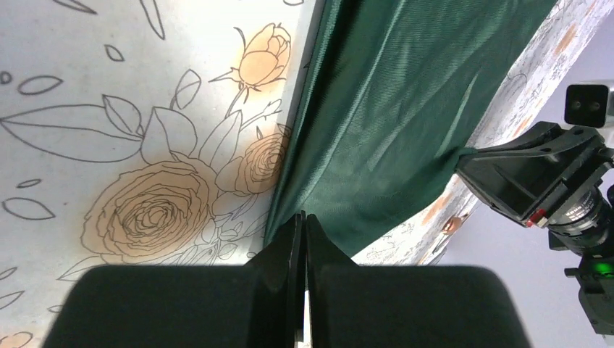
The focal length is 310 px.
Q1. What's the 3D distance point (545, 125) to point (555, 46)? In mm, please. Format: JSON
A1. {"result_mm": 131}

Q2. I want the depth gap: how far behind point (470, 164) is point (404, 233)? In mm, please. Format: JSON
A2. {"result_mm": 72}

Q3. Which is the more distant of point (259, 191) and point (16, 246)? Format: JSON
A3. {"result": "point (259, 191)"}

Q4. What is the depth value of point (545, 125)? In mm, please. Format: JSON
A4. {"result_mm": 309}

Q5. Is it the case that point (122, 79) is closer to the camera than point (555, 46)? Format: JSON
A5. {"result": true}

